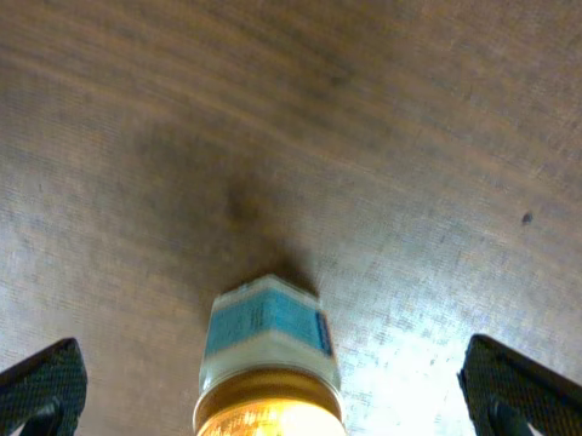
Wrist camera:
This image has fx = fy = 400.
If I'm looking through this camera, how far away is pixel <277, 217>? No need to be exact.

From the lens, pixel <277, 217> is about 5 in away.

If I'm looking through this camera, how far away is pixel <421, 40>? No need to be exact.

From the lens, pixel <421, 40> is about 4 in away.

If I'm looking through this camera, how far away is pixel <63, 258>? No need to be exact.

From the lens, pixel <63, 258> is about 5 in away.

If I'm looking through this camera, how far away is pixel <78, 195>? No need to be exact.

From the lens, pixel <78, 195> is about 5 in away.

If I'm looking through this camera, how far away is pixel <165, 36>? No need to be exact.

From the lens, pixel <165, 36> is about 4 in away.

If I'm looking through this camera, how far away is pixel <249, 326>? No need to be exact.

From the lens, pixel <249, 326> is about 4 in away.

